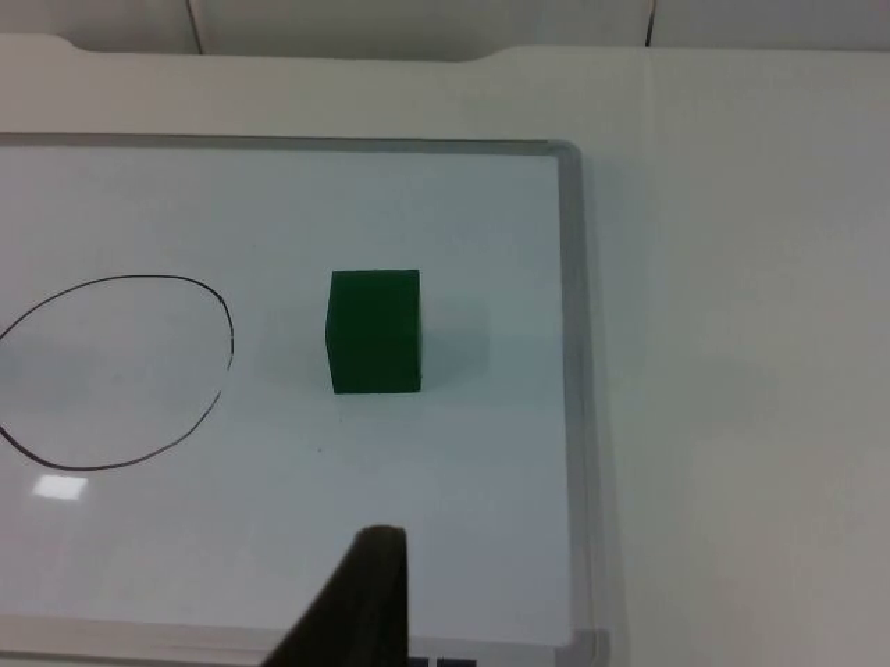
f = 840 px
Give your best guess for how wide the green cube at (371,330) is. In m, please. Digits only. 0.049
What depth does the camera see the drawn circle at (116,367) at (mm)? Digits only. 492
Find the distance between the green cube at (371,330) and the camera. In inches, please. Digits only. 17.1
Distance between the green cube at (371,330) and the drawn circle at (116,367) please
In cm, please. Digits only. 16.4
